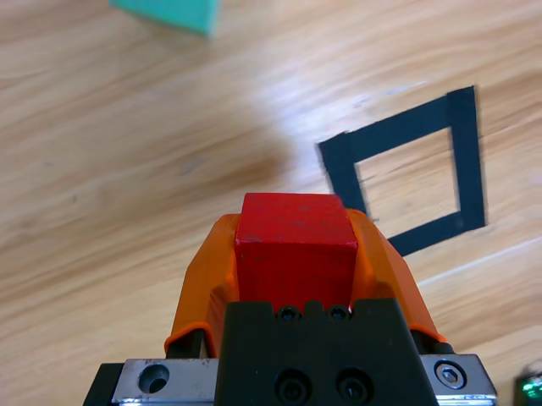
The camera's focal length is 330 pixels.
| range to the tape rectangle @ column 406, row 173 (inches) | 8.5 |
| measured depth of the red cube @ column 294, row 250 (inches) | 4.5 |
| depth to pixel column 141, row 232 (inches) | 8.3 |
| pixel column 18, row 228 farther than pixel column 144, row 59 by (inches) | 1.1 |
| nearer the camera, pixel column 390, row 14 or pixel column 42, row 270 | pixel column 390, row 14 |
| pixel column 472, row 299 depth estimate (inches) | 10.5 |
| distance camera to pixel column 118, row 65 (inches) | 6.8 |
